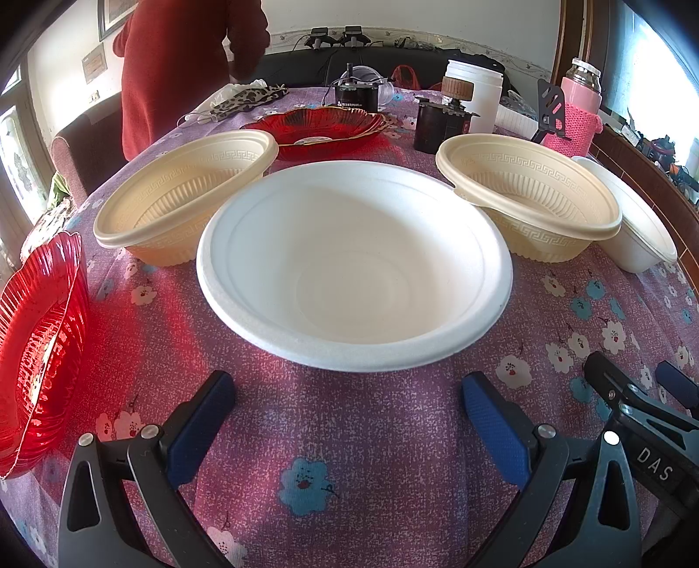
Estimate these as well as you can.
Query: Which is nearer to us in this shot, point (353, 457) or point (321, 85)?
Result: point (353, 457)
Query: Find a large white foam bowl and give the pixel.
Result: (354, 261)
